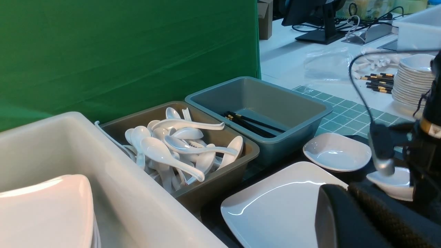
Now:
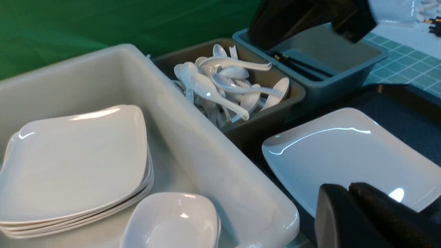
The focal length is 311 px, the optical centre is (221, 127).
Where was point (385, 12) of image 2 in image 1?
[325, 72]
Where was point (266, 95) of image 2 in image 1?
[221, 154]
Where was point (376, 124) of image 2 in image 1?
[330, 175]
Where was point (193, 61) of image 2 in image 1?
[146, 125]
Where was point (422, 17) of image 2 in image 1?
[358, 74]
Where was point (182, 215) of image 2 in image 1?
out of view
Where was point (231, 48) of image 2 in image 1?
[183, 110]
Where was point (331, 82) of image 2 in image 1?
[283, 138]
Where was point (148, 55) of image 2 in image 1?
[96, 122]
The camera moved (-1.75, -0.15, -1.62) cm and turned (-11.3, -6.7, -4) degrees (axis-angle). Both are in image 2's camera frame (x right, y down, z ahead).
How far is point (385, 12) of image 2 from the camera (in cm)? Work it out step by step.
In image 1: (325, 72)
Lens distortion: small
With the camera's turn undone = (325, 72) rotated by (11.3, 6.7, 4) degrees = (381, 11)
Disparity in x = 381 − 385 = -4 px, too small to triangulate
Depth by eye ≈ 105.4 cm
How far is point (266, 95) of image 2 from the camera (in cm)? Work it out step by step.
In image 1: (221, 154)
Lens distortion: small
With the camera's turn undone = (221, 154) rotated by (11.3, 6.7, 4) degrees = (258, 94)
Disparity in x = 258 − 266 = -8 px, too small to triangulate
Depth by eye ≈ 62.7 cm
